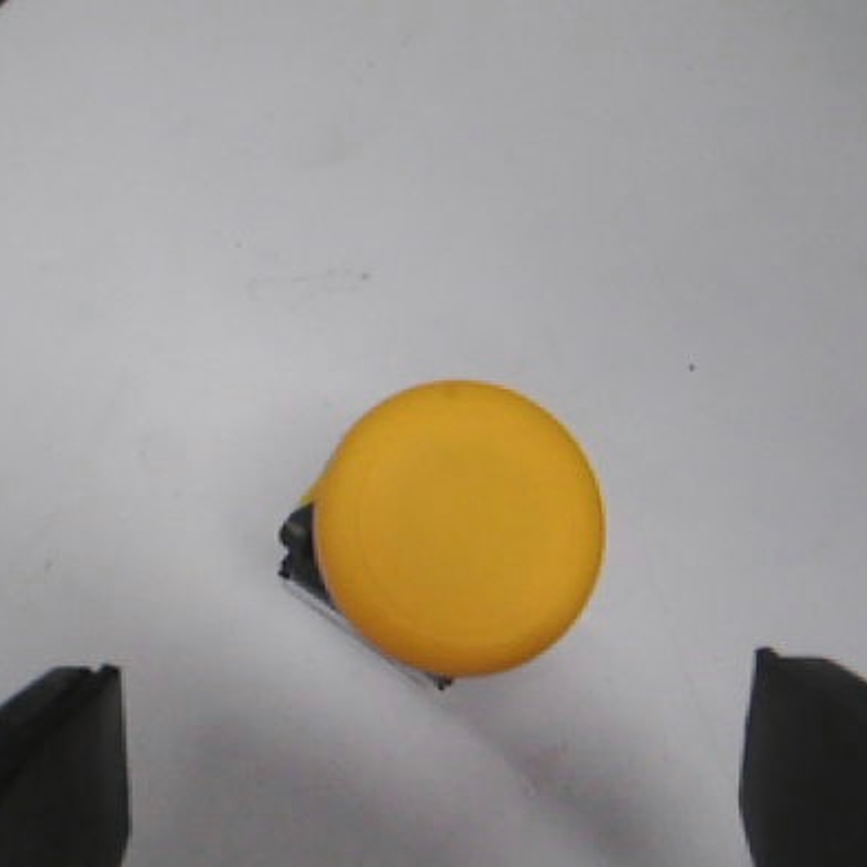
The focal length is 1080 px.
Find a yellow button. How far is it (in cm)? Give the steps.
Position in the image: (461, 518)
Edge pixels: (458, 383), (458, 675)
Size in pixels = 675 - 383 = 292 px
True size: about 3.8 cm
Depth = focal length * true size / size in pixels = 1080 * 3.8 / 292 = 14.1 cm
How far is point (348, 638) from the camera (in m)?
0.209
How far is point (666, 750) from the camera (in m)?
0.214
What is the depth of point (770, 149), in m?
0.243
